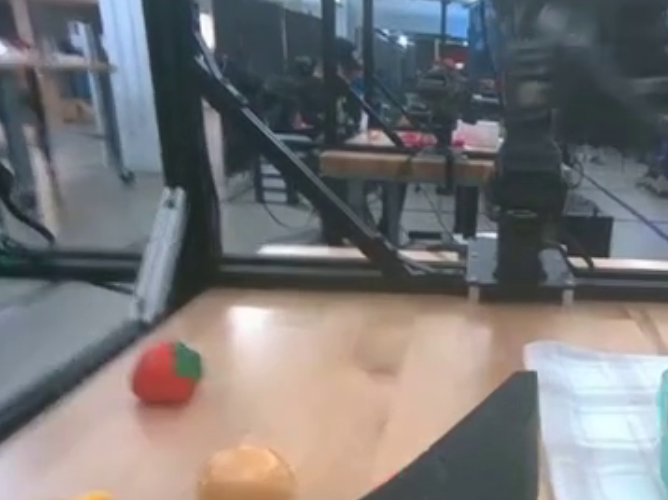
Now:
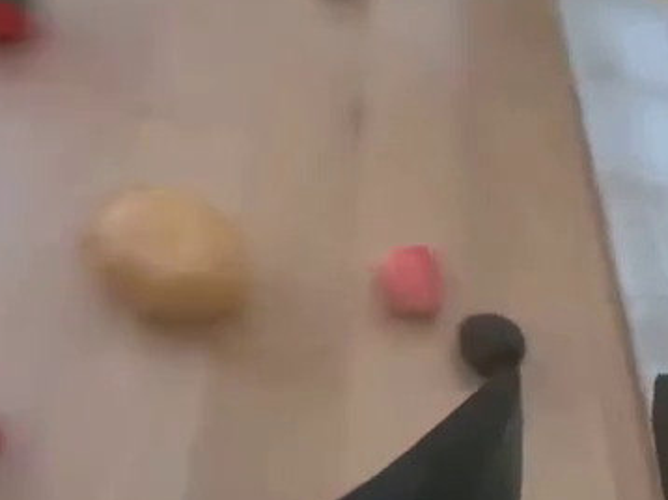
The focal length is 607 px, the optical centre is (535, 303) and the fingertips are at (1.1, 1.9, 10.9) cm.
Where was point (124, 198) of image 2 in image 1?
[221, 451]
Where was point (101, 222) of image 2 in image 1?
[206, 464]
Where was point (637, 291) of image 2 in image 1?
out of view
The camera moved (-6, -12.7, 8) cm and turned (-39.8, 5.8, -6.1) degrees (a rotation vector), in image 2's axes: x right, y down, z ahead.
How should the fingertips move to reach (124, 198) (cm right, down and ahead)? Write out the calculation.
Match in image 1: (221, 451)
Lens distortion: small
With the camera's turn undone = (221, 451) rotated by (39.8, -5.8, 6.1) degrees = (106, -46)
Parallax in y = -46 - 198 = -244 px
Pixels from centre = -46 - 303 = -349 px
Depth = (focal length * move down - pixels from centre * move ahead) / parallax = (607 * (-12.7) - (-349) * 8) / (-244) = (-7708.9 - (-2792)) / (-244) = -4916.9 / (-244) = 20.2 cm
Right of the camera: about -13.9 cm
Down from the camera: about -3.5 cm
Offset = (right, down, depth) - fingertips = (-13.9, -3.5, 20.2) - (1.1, 1.9, 10.9) = (-15.0, -5.4, 9.3) cm
Between the fingers? no
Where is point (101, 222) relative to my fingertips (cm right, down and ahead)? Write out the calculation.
Match in image 1: (206, 464)
Lens distortion: small
With the camera's turn undone = (206, 464) rotated by (39.8, -5.8, 6.1) degrees = (92, -32)
Parallax in y = -32 - 222 = -254 px
Pixels from centre = -32 - 303 = -335 px
Depth = (focal length * move down - pixels from centre * move ahead) / parallax = (607 * (-12.7) - (-335) * 8) / (-254) = (-7708.9 - (-2680)) / (-254) = -5028.9 / (-254) = 19.8 cm
Right of the camera: about -14.3 cm
Down from the camera: about -2.7 cm
Offset = (right, down, depth) - fingertips = (-14.3, -2.7, 19.8) - (1.1, 1.9, 10.9) = (-15.4, -4.6, 8.9) cm
Between the fingers? no
